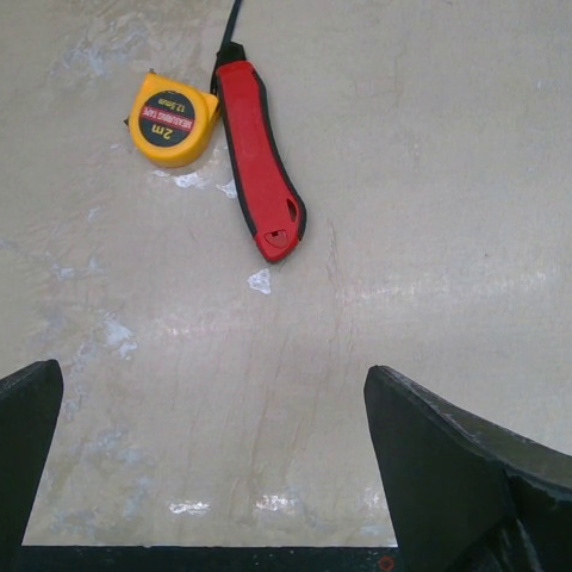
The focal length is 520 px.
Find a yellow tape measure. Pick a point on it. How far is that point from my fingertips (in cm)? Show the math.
Where the fingertips would meet: pixel (212, 373), depth ≈ 14.8 cm
Yellow tape measure: pixel (173, 116), depth ≈ 35.3 cm
Ahead = object depth - fingertip depth = 35.3 - 14.8 = 20.5 cm
Right of the fingertips ≈ -3.7 cm
Down from the fingertips ≈ -14.3 cm
Distance = sqrt(ahead^2 + right^2 + down^2) = sqrt(20.5^2 + (-3.7)^2 + (-14.3)^2) = 25.3 cm
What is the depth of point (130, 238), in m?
0.375
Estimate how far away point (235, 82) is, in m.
0.352
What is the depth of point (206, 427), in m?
0.357
